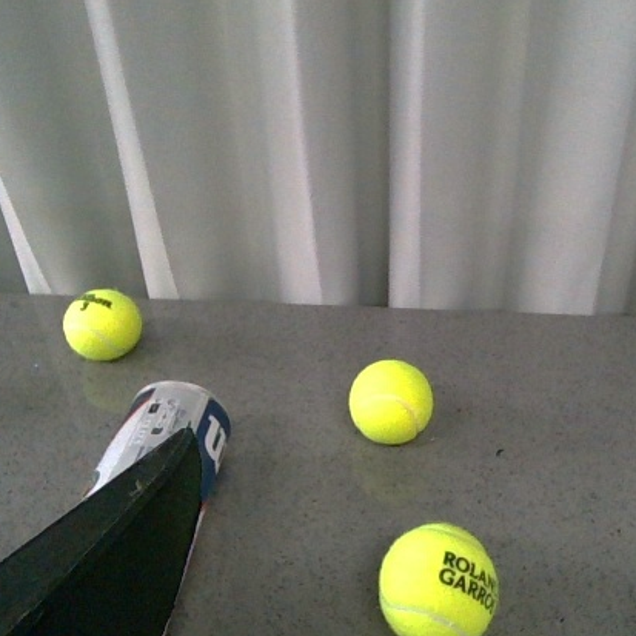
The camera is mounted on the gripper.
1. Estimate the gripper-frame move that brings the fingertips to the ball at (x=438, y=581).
You'd move 0.014 metres right, 0.218 metres down and 0.135 metres forward.
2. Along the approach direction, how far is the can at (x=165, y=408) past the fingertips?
0.259 metres ahead.
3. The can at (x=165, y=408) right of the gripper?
no
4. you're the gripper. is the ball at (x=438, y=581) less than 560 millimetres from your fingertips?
yes
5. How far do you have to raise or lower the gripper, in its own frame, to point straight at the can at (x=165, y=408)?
The up/down move of the end effector in its own frame that lines it up with the can at (x=165, y=408) is 0.202 metres down.
